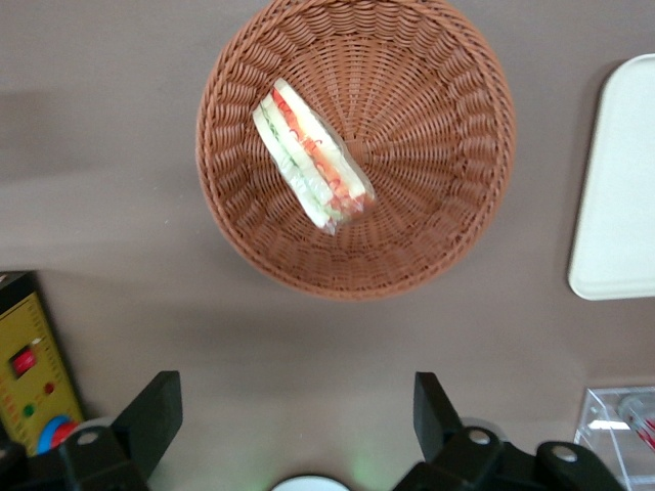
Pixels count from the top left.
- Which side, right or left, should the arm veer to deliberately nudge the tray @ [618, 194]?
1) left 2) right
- 2)
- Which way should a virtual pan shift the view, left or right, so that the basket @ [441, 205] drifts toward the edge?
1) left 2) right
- 1)
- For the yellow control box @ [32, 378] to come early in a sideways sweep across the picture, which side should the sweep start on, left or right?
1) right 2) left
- 2)
